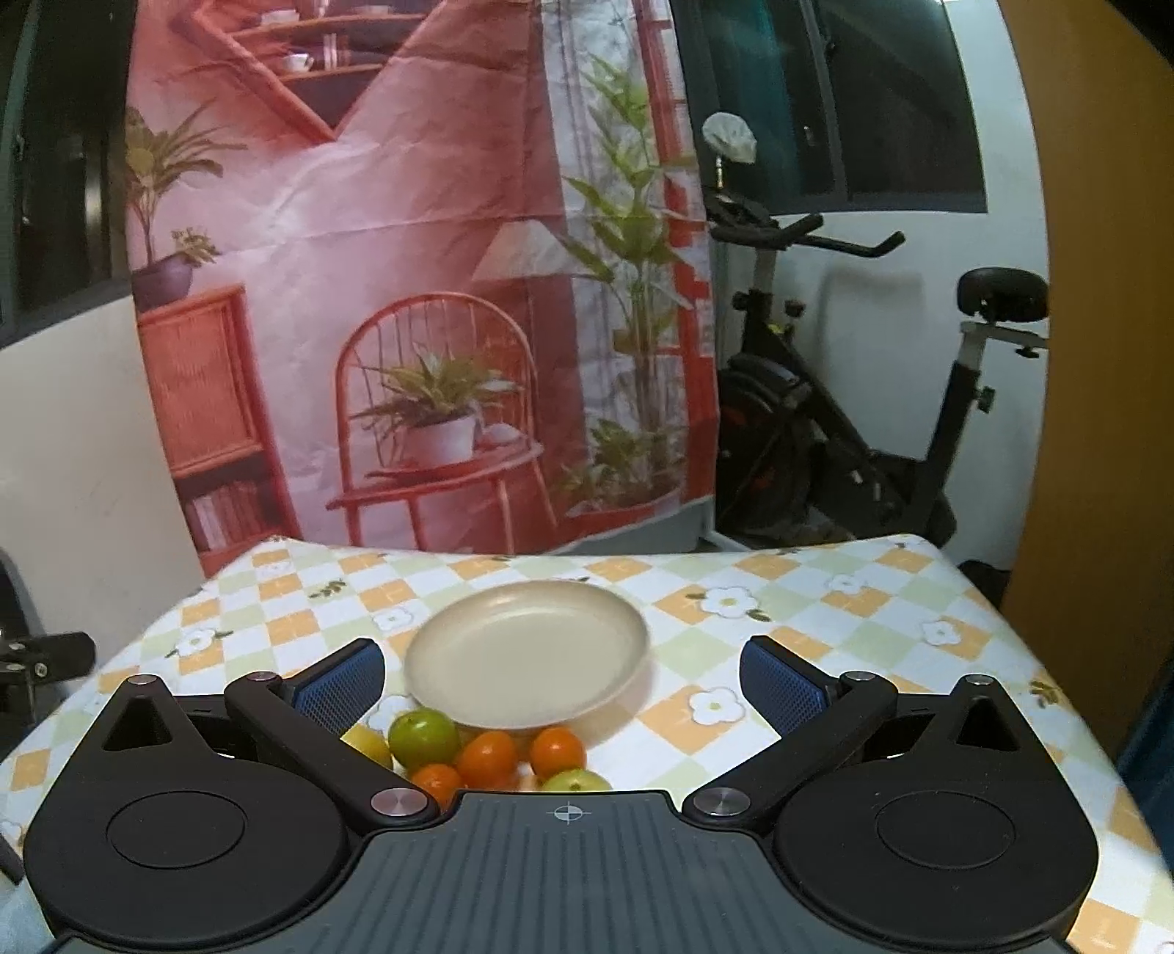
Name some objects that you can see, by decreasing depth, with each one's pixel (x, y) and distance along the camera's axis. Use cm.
1. black exercise bike: [793, 469], 131.4 cm
2. pink printed tapestry: [422, 274], 93.2 cm
3. beige plate: [524, 656], 44.6 cm
4. green apple: [417, 738], 31.7 cm
5. orange fruit: [555, 750], 31.4 cm
6. orange fruit: [490, 761], 31.0 cm
7. yellow lemon: [364, 739], 30.7 cm
8. orange fruit: [442, 781], 28.8 cm
9. green apple: [571, 781], 27.6 cm

